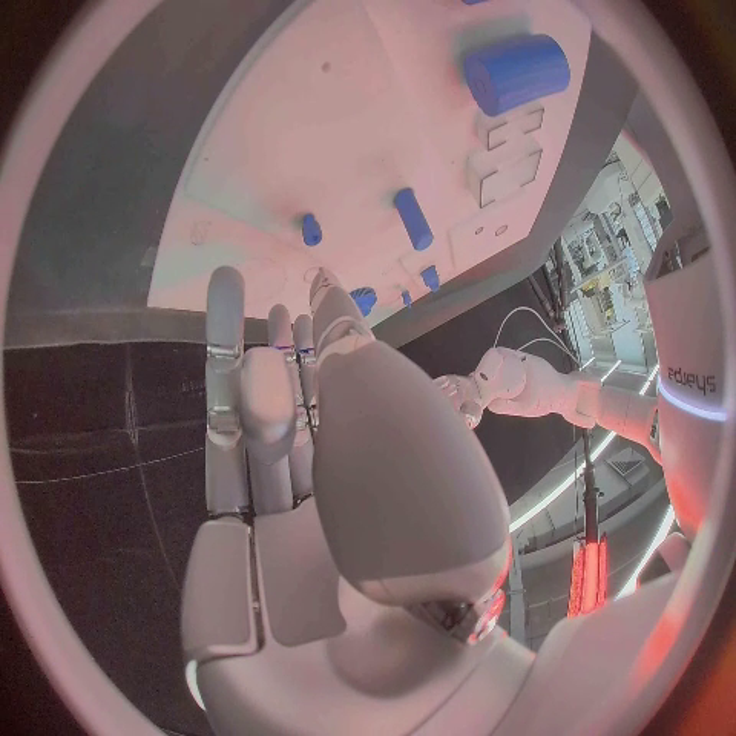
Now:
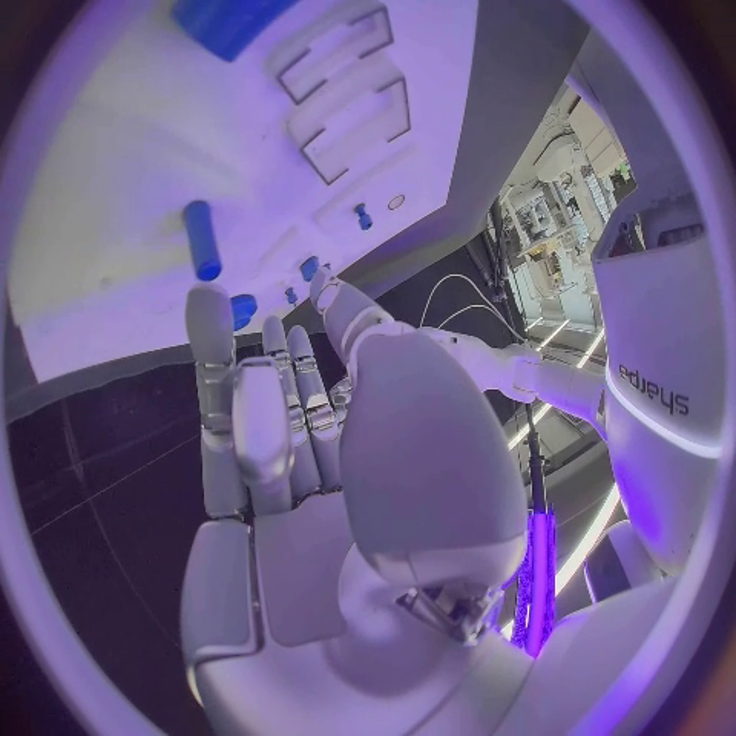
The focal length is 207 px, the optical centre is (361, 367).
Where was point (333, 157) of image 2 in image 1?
[492, 190]
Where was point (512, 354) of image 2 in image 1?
[576, 379]
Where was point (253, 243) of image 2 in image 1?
[405, 240]
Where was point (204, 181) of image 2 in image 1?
[409, 175]
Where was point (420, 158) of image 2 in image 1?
[524, 198]
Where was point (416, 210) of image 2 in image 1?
[508, 240]
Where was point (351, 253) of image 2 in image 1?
[454, 270]
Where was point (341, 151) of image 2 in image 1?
[497, 187]
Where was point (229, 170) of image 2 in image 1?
[425, 175]
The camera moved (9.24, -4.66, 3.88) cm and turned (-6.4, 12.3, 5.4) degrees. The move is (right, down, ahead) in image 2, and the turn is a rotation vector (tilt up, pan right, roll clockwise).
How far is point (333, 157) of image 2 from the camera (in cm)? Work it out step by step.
In image 1: (492, 190)
Lens distortion: too large to triangulate
Depth by eye ≈ 10.4 cm
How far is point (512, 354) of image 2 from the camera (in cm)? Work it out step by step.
In image 1: (576, 379)
Lens distortion: too large to triangulate
Depth by eye ≈ 43.3 cm
